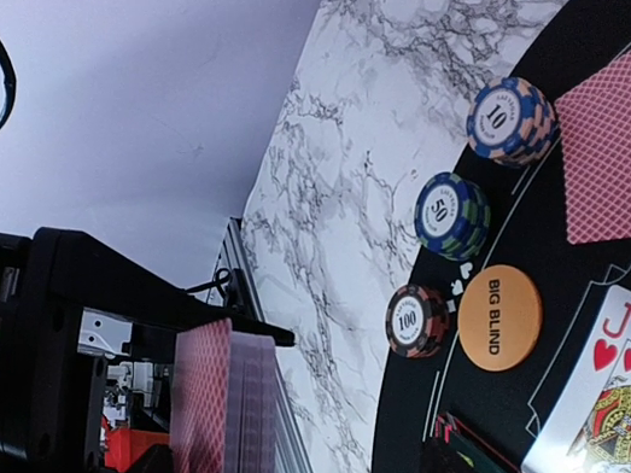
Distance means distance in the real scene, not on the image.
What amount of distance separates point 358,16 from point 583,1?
0.255 meters

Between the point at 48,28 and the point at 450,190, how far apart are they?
52.5 centimetres

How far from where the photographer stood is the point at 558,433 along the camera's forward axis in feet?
0.450

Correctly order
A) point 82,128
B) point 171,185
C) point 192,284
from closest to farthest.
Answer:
point 82,128, point 171,185, point 192,284

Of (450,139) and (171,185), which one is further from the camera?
(171,185)

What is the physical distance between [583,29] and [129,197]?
62.1 cm

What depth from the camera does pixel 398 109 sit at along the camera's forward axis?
0.289 meters

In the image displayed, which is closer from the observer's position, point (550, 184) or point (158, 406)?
point (550, 184)

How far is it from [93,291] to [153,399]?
132.4 cm

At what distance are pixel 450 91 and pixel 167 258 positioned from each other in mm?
594

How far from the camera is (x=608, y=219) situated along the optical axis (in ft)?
0.450

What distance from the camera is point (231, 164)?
630mm

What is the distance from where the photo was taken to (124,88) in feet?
1.657

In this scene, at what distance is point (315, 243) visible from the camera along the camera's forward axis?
0.377 m

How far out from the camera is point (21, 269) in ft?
0.346

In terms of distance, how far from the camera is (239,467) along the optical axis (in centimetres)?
7.2

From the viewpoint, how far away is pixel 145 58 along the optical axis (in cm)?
49.0

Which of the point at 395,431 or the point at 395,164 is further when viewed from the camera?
the point at 395,164

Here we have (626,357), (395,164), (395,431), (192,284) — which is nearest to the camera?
(626,357)

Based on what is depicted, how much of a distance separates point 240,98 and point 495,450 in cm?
53.5

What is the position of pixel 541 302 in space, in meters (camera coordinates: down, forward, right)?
(0.027, 0.161, 0.098)

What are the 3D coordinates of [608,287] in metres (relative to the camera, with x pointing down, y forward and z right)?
(0.018, 0.133, 0.114)

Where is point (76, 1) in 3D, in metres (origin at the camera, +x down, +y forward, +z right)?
(-0.302, 0.410, -0.297)
